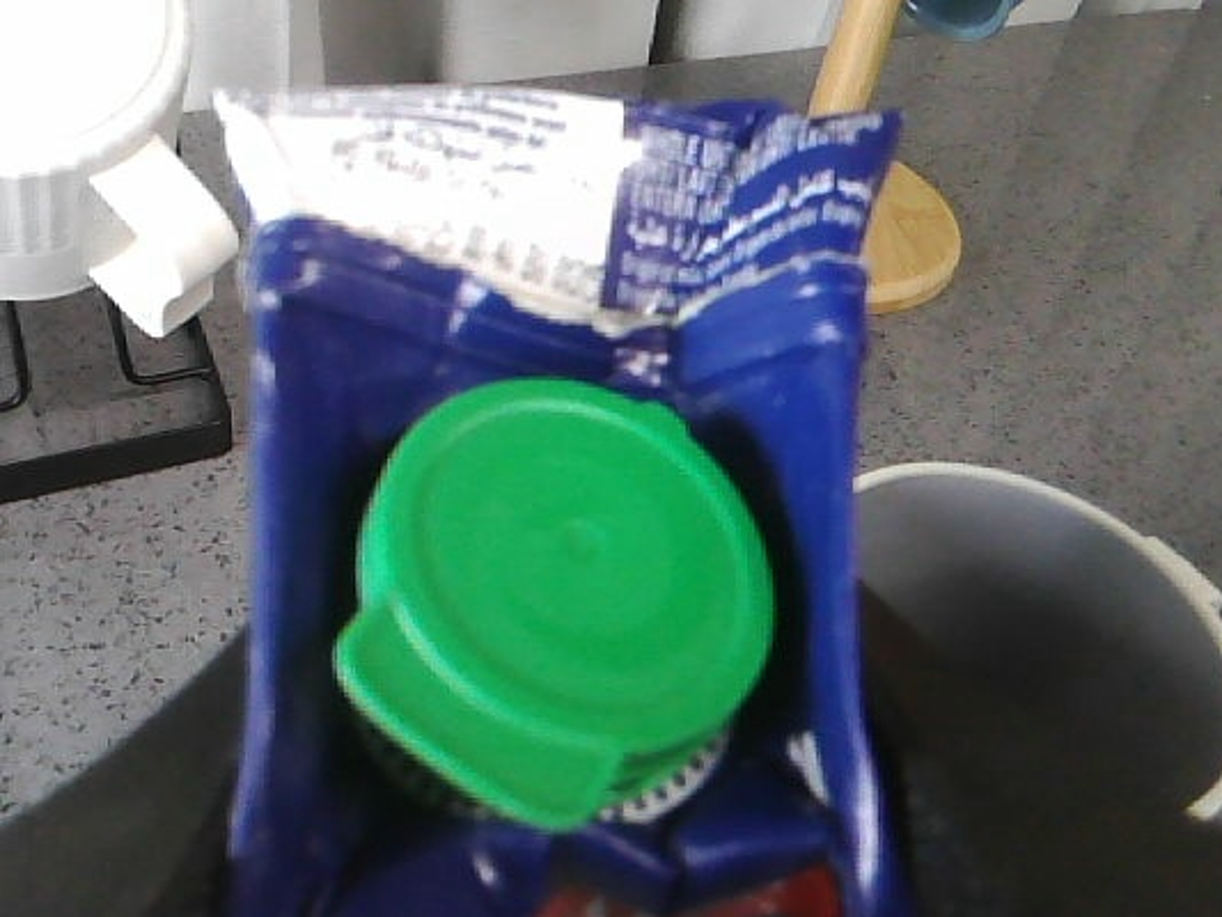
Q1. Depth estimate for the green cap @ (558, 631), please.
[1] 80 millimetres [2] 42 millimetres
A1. [1] 80 millimetres

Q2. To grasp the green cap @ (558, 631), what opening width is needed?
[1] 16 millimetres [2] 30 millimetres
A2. [2] 30 millimetres

